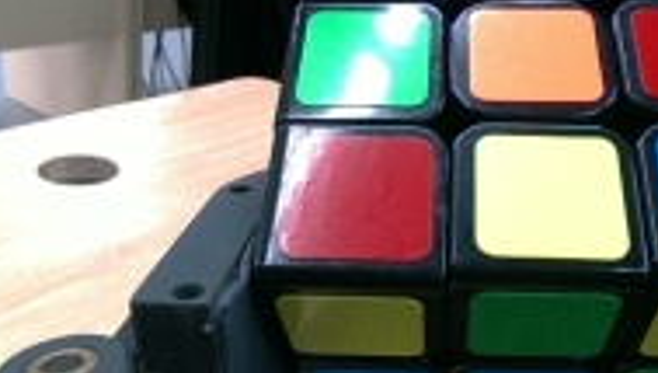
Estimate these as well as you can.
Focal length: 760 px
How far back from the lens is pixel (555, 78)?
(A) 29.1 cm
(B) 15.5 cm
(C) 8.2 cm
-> C
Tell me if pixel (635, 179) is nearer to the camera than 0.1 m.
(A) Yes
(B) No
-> A
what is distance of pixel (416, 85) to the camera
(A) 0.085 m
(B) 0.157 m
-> A
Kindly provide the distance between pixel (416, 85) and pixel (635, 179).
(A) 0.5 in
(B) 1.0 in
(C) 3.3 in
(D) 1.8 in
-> B
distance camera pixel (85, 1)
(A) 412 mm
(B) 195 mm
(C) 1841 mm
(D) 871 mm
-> C
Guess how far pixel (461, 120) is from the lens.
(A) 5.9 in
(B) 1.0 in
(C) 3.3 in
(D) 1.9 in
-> C
